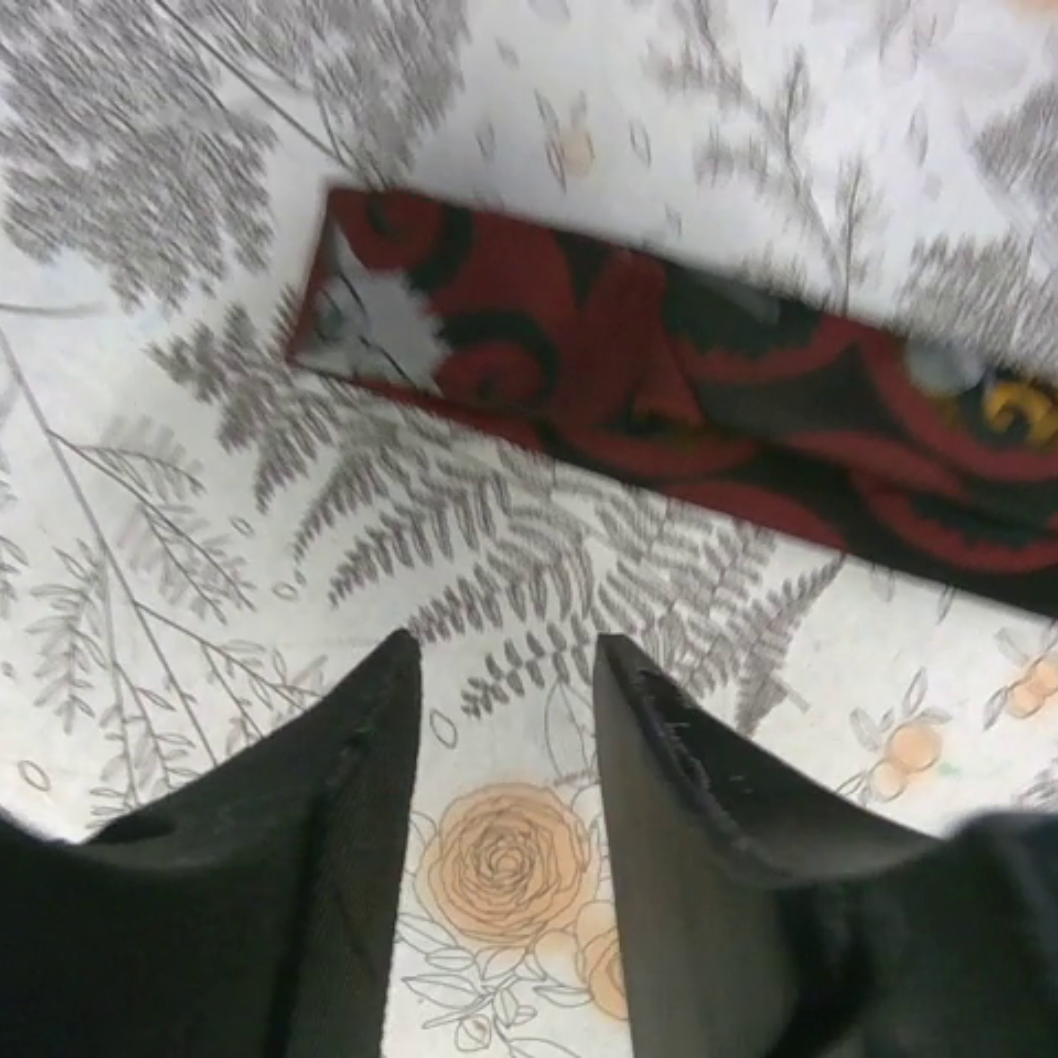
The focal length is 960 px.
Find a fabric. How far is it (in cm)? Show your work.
Position in the image: (695, 386)
Edge pixels: (856, 552), (921, 341)
Size in pixels = √((921 - 856)² + (552 - 341)²) = 221 px
Physical size ≈ 4.7 cm
Depth = focal length · physical size / size in pixels = 960 · 4.7 / 221 = 20.4 cm
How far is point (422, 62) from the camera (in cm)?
19.9
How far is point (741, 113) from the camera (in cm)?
20.5
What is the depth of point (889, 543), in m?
0.21
